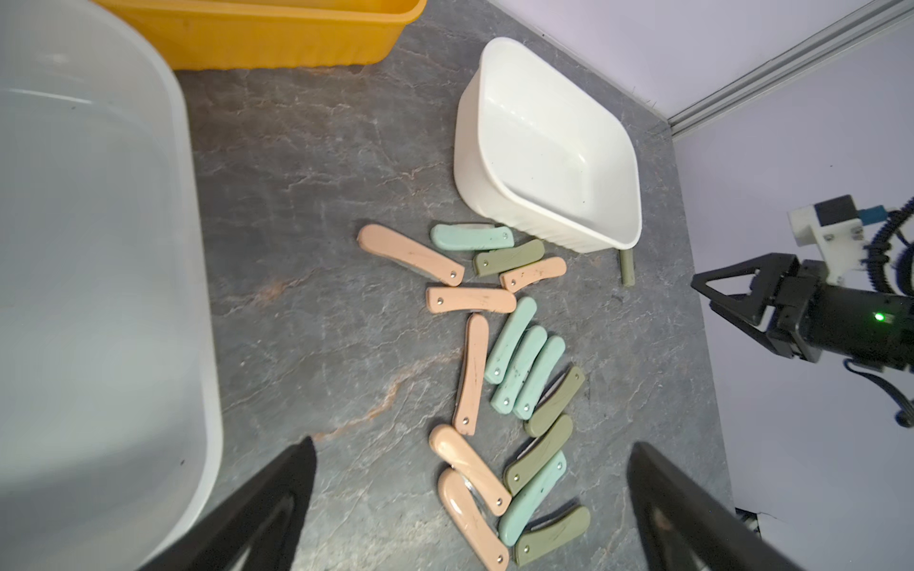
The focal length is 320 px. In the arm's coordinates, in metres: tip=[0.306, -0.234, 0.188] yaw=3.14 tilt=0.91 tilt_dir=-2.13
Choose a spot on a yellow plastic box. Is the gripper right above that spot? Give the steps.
Yellow plastic box: pixel (204, 34)
Spot straight below the gripper: (328, 411)
Error right in the picture ~ -0.101 m
Error up in the picture ~ 0.204 m
Picture right, in the arm's axes = (cos(yaw), sin(yaw)) = (cos(3.14), sin(3.14)) = (-1.000, 0.002)
Picture up, in the arm's axes = (-sin(yaw), cos(yaw)) = (-0.002, -1.000)
Move = error right * picture right + error up * picture up = -0.101 * (-1.000, 0.002) + 0.204 * (-0.002, -1.000) = (0.101, -0.204) m
Target = tip + move = (0.306, -0.234) + (0.101, -0.204) = (0.407, -0.438) m
Length of the move = sqrt(0.101**2 + (-0.204)**2) = 0.228 m
Lined up (within 0.02 m)? 0.228 >= 0.02, so no
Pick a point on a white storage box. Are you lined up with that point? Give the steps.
White storage box: pixel (544, 151)
Spot straight below the gripper: (328, 411)
Error right in the picture ~ 0.231 m
Error up in the picture ~ 0.282 m
Picture right, in the arm's axes = (cos(yaw), sin(yaw)) = (cos(3.14), sin(3.14)) = (-1.000, 0.002)
Picture up, in the arm's axes = (-sin(yaw), cos(yaw)) = (-0.002, -1.000)
Move = error right * picture right + error up * picture up = 0.231 * (-1.000, 0.002) + 0.282 * (-0.002, -1.000) = (-0.232, -0.282) m
Target = tip + move = (0.306, -0.234) + (-0.232, -0.282) = (0.074, -0.516) m
Length of the move = sqrt((-0.232)**2 + (-0.282)**2) = 0.365 m
Lined up (within 0.02 m)? 0.365 >= 0.02, so no
